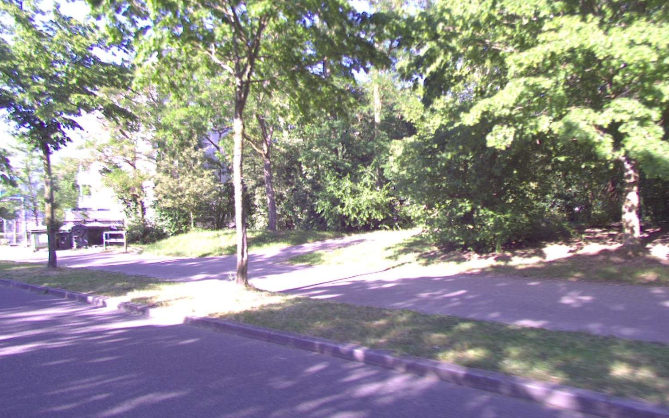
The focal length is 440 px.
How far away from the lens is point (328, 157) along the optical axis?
76.7ft

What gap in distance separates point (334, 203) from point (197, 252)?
668cm

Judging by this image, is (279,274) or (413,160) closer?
(279,274)

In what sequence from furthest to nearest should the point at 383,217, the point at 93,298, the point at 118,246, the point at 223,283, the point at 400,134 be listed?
1. the point at 400,134
2. the point at 118,246
3. the point at 383,217
4. the point at 223,283
5. the point at 93,298

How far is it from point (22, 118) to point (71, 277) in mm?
5066

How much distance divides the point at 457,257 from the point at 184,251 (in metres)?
12.6

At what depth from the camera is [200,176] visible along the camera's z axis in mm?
24945

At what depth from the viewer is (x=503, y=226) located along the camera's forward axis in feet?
39.6

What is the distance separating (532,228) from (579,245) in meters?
1.31

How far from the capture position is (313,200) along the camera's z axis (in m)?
23.5

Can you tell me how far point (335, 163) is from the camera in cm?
2472

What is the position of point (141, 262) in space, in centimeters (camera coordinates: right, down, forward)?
(-782, 211, 1819)

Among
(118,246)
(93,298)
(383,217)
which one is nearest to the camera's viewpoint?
(93,298)

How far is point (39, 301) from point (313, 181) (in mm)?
14975

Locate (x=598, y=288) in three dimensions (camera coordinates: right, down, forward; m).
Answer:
(4.99, 1.45, 8.11)

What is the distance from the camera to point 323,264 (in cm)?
1395

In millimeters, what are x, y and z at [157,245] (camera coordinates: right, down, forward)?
(-8963, 1783, 22800)

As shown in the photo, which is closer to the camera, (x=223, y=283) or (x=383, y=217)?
(x=223, y=283)

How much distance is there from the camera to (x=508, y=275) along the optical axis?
998 centimetres

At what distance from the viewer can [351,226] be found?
22.4m

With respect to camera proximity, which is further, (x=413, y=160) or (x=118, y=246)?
(x=118, y=246)

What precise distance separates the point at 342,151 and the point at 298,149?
319 cm

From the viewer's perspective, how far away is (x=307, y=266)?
13.9 metres
